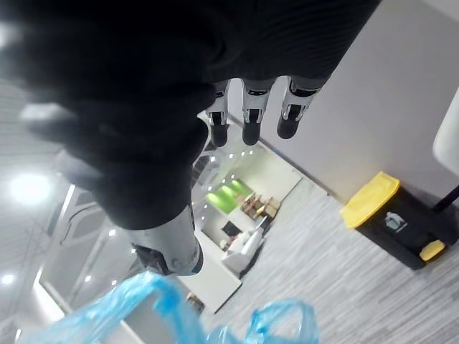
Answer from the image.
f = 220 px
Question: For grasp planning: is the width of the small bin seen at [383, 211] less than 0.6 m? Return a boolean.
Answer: True

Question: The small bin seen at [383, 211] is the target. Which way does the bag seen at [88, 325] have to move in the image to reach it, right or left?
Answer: Right.

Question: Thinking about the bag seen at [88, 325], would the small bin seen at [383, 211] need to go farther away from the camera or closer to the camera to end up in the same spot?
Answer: Closer.

